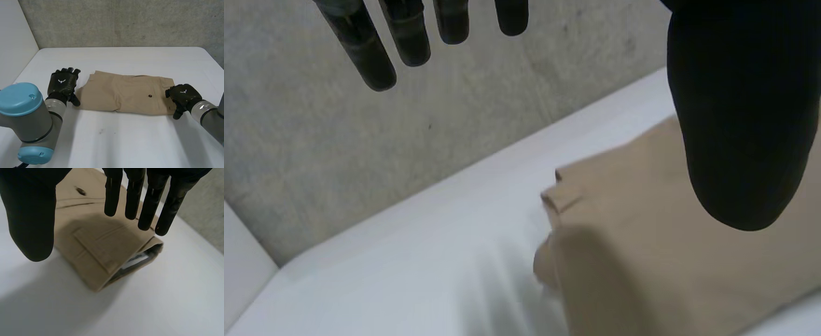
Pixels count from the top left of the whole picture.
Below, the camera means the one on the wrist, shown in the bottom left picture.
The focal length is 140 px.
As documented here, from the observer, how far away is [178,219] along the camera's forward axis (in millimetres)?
588

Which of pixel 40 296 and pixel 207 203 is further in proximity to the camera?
pixel 207 203

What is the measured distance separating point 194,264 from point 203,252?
116mm

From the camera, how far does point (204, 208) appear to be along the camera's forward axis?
21.76 inches

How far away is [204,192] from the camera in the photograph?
535 mm

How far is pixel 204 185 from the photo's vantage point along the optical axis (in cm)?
52.8

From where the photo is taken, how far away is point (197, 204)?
22.13 inches

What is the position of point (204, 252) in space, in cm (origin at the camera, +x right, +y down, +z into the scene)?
(34.3, 0.5, 50.2)

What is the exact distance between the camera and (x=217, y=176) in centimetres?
50.0

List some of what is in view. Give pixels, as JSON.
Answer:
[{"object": "waistband", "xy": [108, 252]}]

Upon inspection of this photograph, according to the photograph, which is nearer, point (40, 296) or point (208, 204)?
point (40, 296)

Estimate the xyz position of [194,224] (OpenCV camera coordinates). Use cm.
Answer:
(36.0, -11.4, 59.2)

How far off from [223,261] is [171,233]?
0.251 metres

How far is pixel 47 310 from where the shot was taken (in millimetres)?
225

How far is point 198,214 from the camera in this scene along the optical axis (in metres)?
0.570

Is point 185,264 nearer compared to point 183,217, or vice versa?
point 185,264

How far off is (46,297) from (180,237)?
0.458 metres

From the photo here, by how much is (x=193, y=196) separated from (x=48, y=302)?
633mm
